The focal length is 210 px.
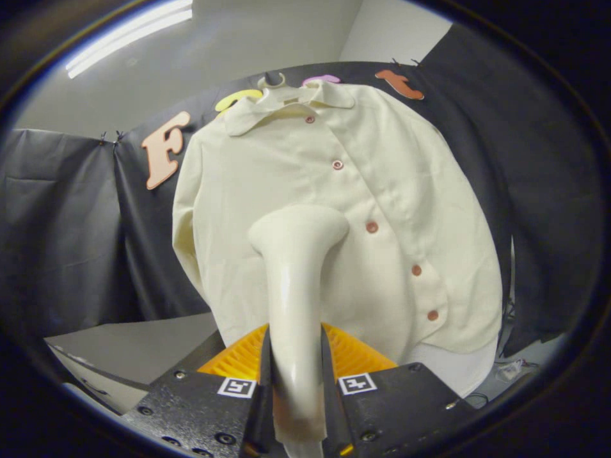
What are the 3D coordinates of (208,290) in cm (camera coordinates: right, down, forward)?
(-11.5, 8.3, 22.2)

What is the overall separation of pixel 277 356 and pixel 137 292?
2.400 ft

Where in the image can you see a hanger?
(275, 90)

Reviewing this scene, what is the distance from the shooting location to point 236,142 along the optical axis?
10.55 inches

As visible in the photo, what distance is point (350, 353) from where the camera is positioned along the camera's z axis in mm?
93

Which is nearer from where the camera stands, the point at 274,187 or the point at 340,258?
the point at 340,258

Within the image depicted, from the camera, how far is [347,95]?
29.2 centimetres

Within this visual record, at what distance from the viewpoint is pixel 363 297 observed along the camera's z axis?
0.691 ft

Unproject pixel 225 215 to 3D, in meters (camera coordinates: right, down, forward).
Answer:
(-0.097, -0.020, 0.241)

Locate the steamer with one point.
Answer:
(295,285)

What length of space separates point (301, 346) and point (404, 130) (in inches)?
13.64

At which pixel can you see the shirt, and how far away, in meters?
(343,191), 0.244 meters

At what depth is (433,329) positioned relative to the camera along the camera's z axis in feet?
0.637

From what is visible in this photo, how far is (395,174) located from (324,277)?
176mm

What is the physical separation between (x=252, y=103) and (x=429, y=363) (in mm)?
512

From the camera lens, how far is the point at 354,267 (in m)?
0.221

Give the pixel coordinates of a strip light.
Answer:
(130, 36)

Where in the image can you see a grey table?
[139,347]

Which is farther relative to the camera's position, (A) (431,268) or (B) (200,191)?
(B) (200,191)

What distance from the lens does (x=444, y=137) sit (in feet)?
2.026

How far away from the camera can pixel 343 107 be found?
11.06 inches

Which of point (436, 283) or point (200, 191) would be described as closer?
point (436, 283)
